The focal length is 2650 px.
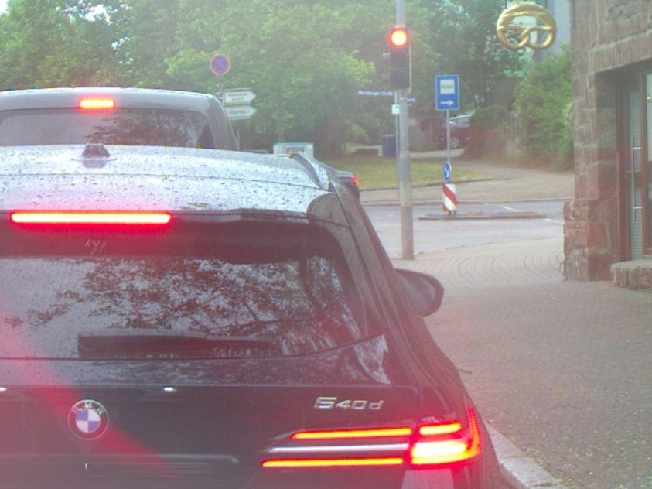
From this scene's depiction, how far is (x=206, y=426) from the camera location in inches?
210

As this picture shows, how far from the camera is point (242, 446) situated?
5.31 m

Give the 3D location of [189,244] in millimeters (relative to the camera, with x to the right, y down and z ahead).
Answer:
(-274, 0, 5334)

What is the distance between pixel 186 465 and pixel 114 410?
0.18 metres

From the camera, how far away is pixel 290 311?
5439mm

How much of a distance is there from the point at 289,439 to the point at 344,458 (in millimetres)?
129

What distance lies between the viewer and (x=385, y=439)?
17.7 feet

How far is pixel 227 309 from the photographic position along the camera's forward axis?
5342 millimetres

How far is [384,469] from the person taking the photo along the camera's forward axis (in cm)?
533

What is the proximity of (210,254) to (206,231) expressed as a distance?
53 millimetres

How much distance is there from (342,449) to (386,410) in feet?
0.39

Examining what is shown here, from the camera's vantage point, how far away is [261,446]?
5313mm

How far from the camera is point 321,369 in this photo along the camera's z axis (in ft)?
17.4

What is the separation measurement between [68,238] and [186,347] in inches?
18.9

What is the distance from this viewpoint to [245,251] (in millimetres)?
5352

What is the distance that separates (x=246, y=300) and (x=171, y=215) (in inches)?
9.0

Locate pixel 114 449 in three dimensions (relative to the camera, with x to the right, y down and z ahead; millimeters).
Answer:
(-423, 407, 5289)

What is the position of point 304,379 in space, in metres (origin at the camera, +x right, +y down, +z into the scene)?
(-0.04, 0.27, 5.34)
